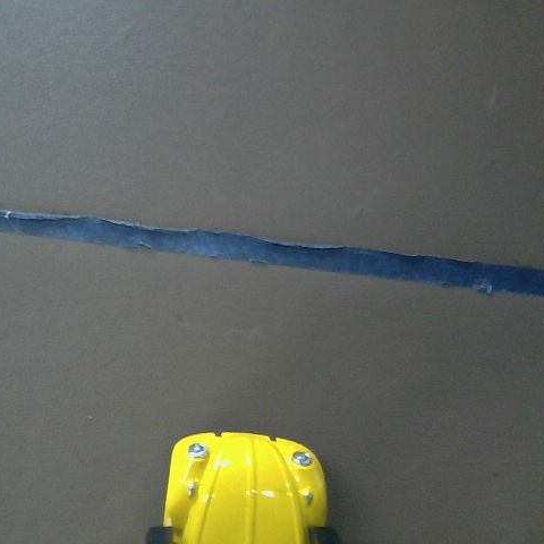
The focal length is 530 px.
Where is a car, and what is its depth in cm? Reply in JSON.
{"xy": [241, 487], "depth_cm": 14.8}
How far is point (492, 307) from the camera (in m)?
0.19
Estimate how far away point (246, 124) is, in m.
0.20
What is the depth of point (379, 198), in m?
0.20
